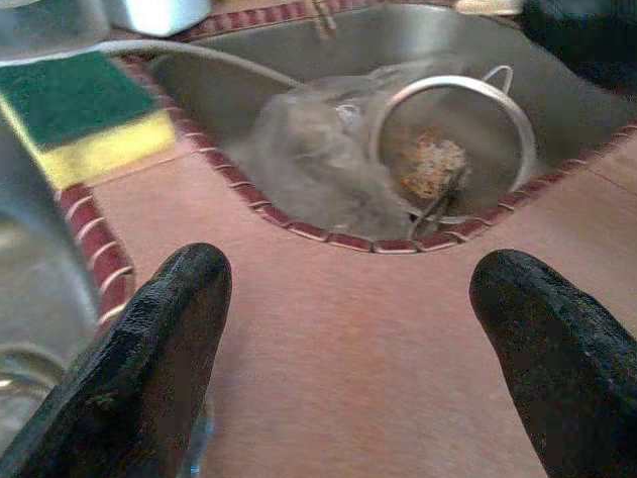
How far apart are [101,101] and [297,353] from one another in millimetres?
178

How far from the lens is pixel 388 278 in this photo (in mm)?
173

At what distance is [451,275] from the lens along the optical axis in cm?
17.5

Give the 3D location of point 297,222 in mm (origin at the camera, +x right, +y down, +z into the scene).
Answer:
(-10, -8, 199)

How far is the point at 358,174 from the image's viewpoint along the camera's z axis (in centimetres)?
42.0

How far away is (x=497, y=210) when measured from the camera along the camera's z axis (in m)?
0.208

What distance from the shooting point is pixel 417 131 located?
1.565 feet

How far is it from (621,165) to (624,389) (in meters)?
0.236

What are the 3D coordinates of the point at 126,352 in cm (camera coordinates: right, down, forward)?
(-2.9, 1.7, 6.2)

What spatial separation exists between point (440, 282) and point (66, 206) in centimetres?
18.7

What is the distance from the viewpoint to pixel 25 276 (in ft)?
1.158

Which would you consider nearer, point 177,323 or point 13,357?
point 177,323

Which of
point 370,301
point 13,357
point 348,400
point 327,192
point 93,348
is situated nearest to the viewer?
point 93,348

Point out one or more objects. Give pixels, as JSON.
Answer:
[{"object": "wire strainer", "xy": [457, 148]}]

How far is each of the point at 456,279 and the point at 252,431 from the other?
0.333 ft

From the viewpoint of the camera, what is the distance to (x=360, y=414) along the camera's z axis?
0.134 metres

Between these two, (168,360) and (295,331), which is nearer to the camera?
(168,360)

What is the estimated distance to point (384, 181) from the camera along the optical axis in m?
0.416
